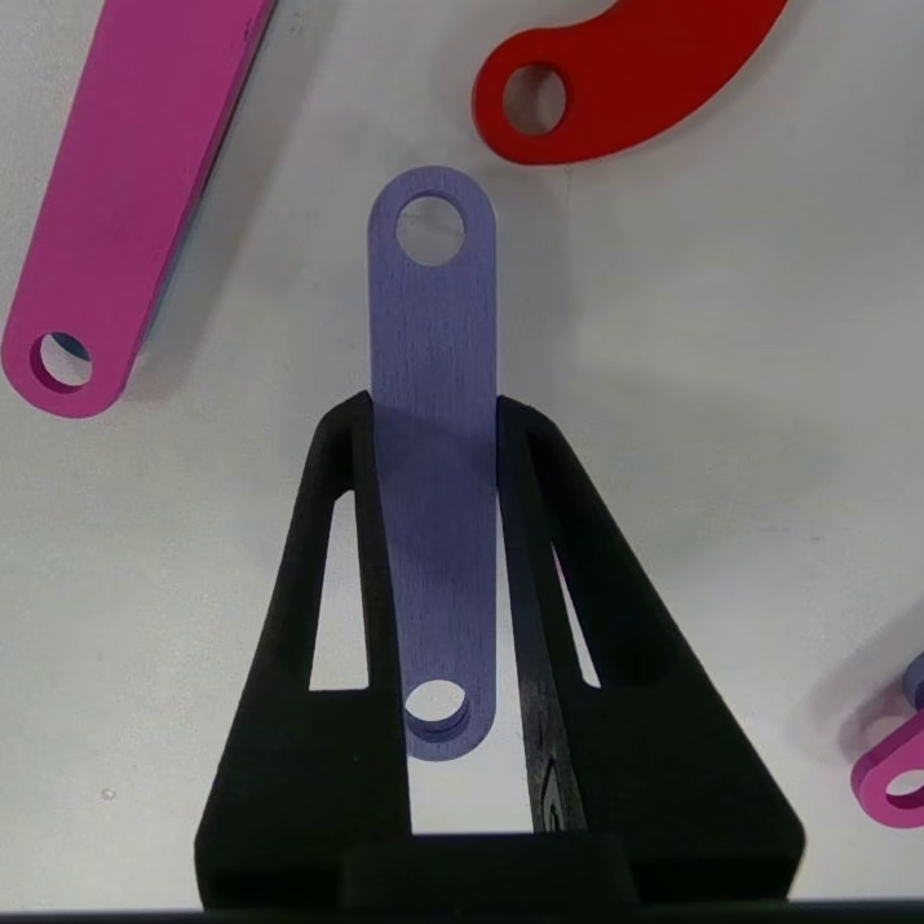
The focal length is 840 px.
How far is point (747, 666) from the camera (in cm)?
15.9
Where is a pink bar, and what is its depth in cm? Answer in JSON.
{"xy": [169, 60], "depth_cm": 11.3}
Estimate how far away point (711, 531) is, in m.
0.149
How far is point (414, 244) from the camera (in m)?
0.133
